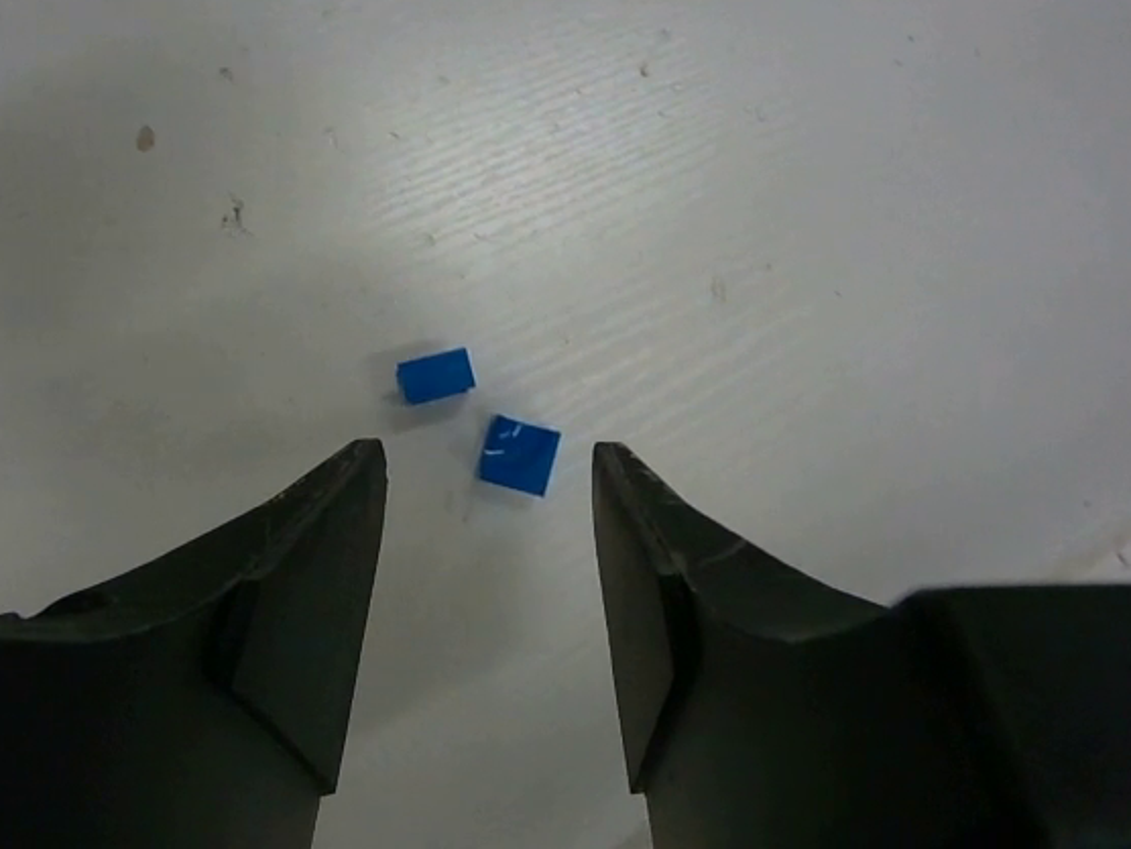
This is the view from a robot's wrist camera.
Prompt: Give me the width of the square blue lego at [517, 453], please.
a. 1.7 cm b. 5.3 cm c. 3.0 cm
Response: a.

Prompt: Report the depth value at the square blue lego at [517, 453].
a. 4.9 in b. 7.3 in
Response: b.

